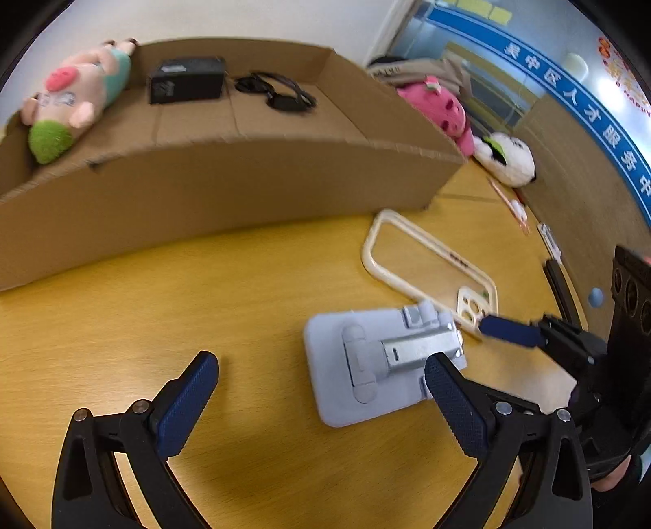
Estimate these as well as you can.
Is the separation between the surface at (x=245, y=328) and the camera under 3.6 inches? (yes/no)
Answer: no
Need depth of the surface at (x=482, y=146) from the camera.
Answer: The surface at (x=482, y=146) is at a depth of 16.9 inches.
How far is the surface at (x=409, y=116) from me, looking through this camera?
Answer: The surface at (x=409, y=116) sits 8.7 inches from the camera.
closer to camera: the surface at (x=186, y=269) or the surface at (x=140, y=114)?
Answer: Comparing the surface at (x=186, y=269) with the surface at (x=140, y=114), the nearer to the camera is the surface at (x=186, y=269).
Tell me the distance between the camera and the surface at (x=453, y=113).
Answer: Judging by eye, the surface at (x=453, y=113) is 13.9 inches from the camera.
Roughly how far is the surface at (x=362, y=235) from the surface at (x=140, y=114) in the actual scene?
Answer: The segment joining the surface at (x=362, y=235) and the surface at (x=140, y=114) has a length of 11.6 inches.
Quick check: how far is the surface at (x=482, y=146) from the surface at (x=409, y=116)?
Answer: The surface at (x=482, y=146) and the surface at (x=409, y=116) are 14.5 inches apart.
